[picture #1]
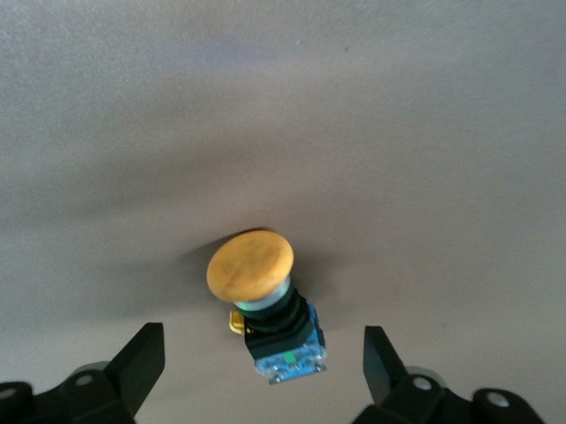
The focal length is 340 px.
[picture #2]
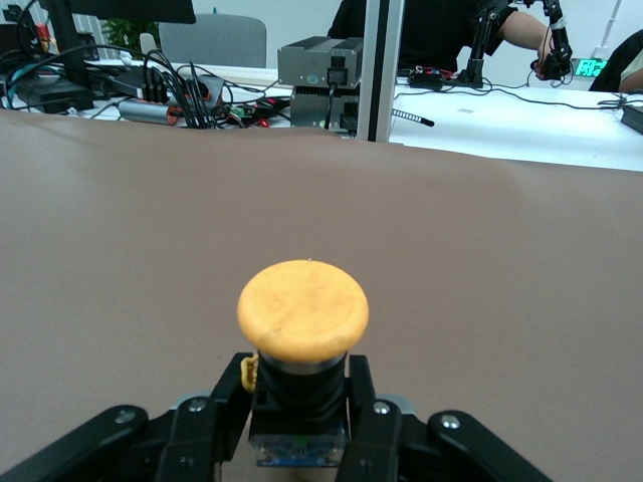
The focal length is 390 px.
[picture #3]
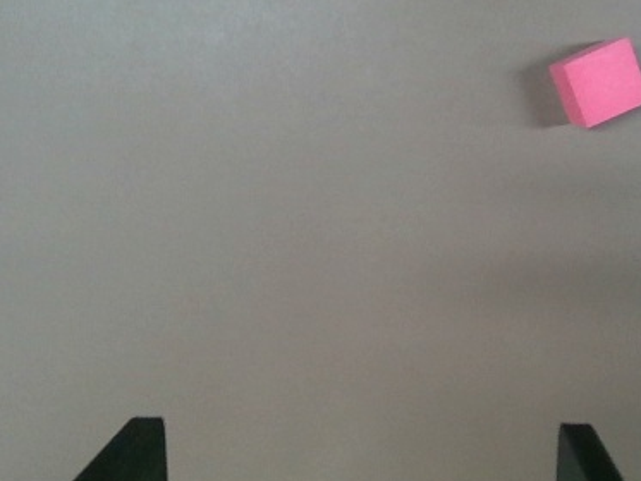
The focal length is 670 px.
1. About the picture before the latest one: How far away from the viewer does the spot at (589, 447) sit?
approximately 18 cm
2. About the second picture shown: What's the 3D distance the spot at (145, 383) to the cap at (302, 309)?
approximately 13 cm
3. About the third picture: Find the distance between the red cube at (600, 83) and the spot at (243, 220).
approximately 36 cm
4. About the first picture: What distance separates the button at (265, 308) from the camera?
approximately 15 cm
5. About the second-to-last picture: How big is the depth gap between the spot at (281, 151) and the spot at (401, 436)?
approximately 39 cm
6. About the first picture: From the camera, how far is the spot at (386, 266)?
approximately 18 cm
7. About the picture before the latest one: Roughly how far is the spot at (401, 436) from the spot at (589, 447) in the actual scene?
approximately 13 cm
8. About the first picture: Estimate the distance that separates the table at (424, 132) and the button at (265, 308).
approximately 10 cm
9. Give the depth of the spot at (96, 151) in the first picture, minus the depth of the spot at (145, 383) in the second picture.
-6 cm
